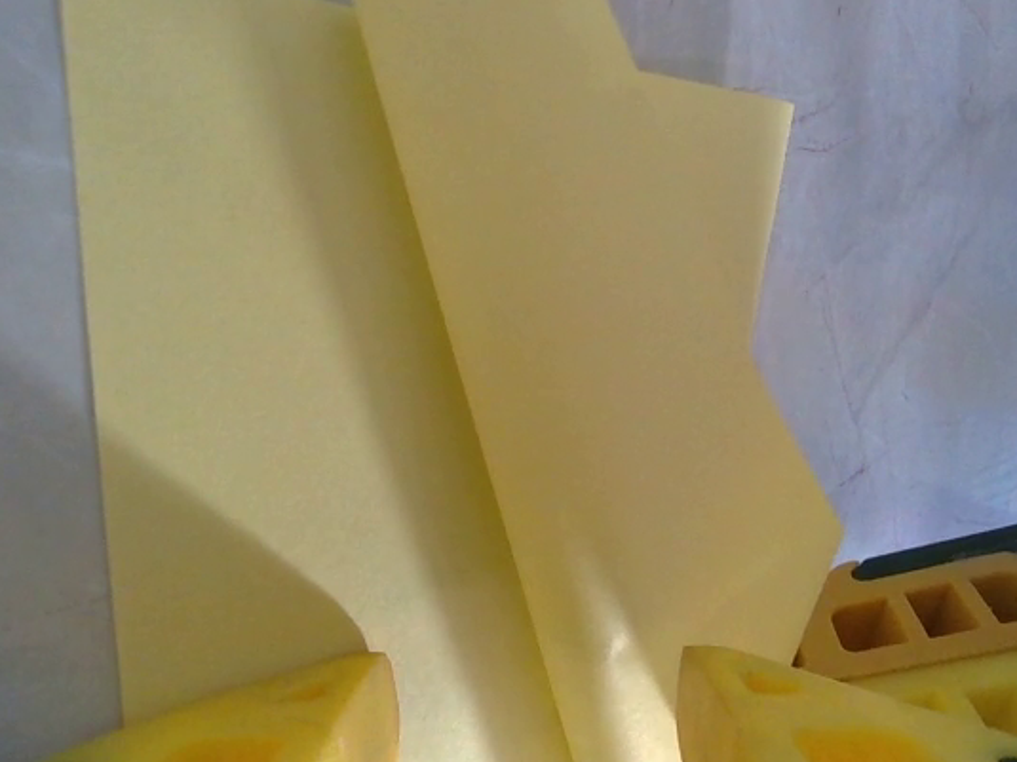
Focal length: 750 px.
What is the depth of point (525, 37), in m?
0.08
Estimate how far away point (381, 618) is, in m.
0.09
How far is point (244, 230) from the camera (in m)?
0.07
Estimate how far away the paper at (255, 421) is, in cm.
7.8
